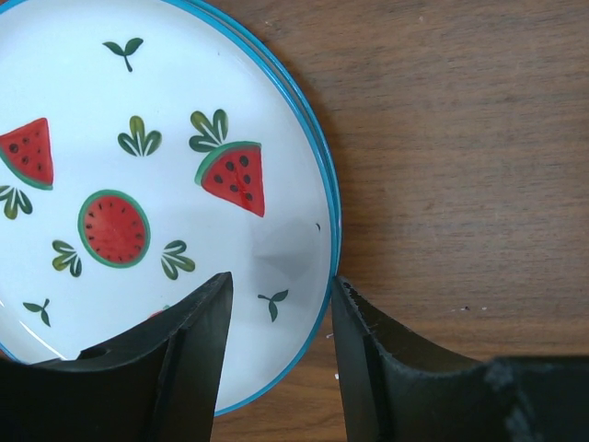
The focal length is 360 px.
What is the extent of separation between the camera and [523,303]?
17.0 centimetres

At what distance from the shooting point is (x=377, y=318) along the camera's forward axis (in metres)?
0.096

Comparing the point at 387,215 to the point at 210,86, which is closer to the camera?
the point at 210,86

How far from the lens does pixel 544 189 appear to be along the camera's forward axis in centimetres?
15.5

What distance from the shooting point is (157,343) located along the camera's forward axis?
3.07 inches

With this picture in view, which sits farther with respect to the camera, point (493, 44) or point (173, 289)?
point (173, 289)

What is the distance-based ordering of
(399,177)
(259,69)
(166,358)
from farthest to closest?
(399,177) → (259,69) → (166,358)

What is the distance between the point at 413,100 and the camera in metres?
0.154

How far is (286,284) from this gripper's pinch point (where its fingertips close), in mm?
17

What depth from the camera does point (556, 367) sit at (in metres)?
0.033

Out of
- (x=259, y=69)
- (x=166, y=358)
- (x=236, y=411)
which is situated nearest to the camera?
(x=166, y=358)

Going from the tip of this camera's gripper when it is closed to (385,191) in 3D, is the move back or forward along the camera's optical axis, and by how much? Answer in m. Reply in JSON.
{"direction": "forward", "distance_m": 0.019}

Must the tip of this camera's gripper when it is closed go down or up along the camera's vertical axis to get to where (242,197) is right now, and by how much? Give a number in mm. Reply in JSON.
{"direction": "up", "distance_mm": 36}

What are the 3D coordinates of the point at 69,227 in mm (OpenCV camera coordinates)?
(-117, 2, 181)

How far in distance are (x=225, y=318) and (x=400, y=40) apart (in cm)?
13.3

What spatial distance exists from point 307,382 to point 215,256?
9.4 cm

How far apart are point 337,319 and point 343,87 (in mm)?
99

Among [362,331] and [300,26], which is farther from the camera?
[300,26]

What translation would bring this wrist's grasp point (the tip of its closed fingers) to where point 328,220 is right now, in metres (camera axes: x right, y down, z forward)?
(0.020, -0.026, 0.004)

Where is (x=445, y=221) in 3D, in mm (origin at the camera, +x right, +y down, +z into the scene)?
(68, -1, 166)

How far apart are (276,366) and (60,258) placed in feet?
0.413

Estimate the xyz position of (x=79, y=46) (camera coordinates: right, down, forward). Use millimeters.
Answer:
(-95, -76, 153)

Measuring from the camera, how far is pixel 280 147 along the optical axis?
150mm

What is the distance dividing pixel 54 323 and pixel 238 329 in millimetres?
108

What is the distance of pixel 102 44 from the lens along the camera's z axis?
15.1 centimetres

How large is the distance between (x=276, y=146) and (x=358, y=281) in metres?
0.079

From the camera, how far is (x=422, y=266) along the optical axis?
174 millimetres
